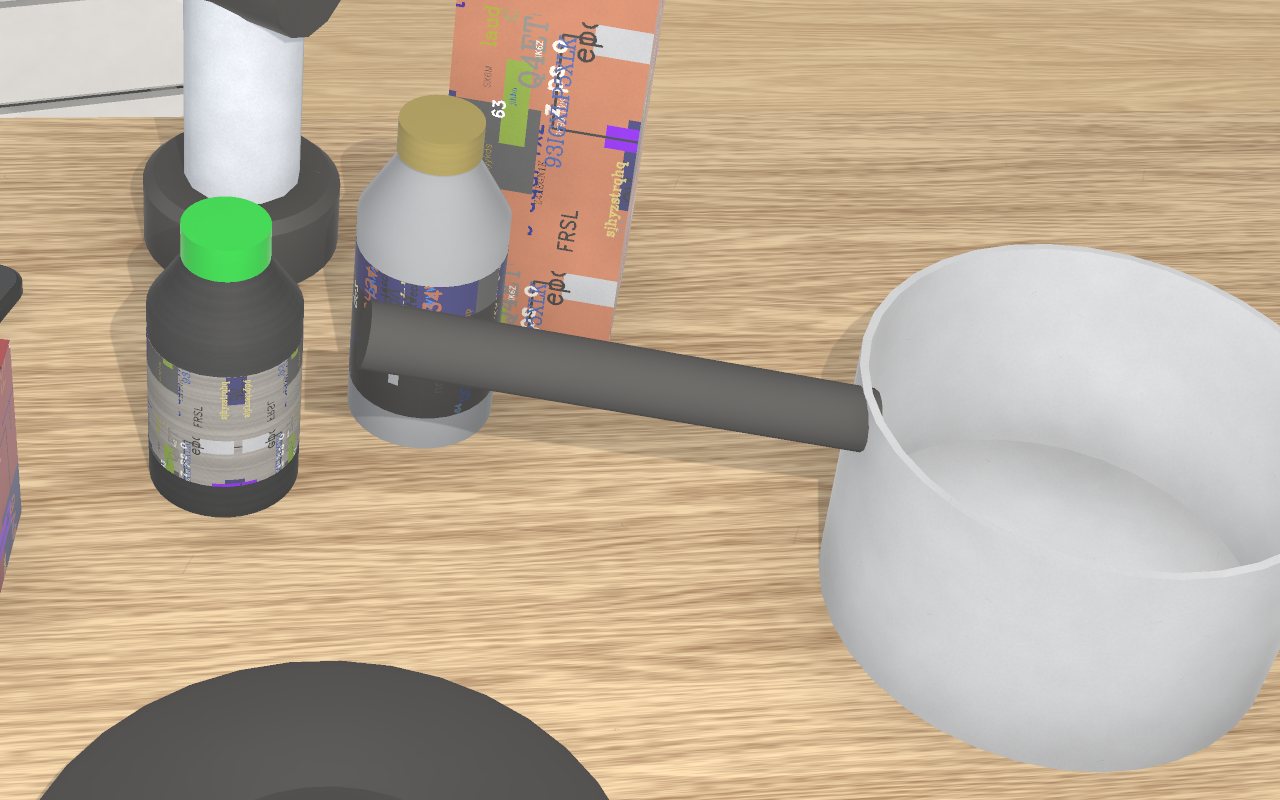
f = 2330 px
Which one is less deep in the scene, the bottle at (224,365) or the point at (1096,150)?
Between the bottle at (224,365) and the point at (1096,150), the one that comes first in depth is the bottle at (224,365).
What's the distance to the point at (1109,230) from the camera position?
Seen from the camera, the point at (1109,230) lies at a depth of 40.3 inches.
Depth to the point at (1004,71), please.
The estimated depth of the point at (1004,71) from the camera is 96.1 inches.
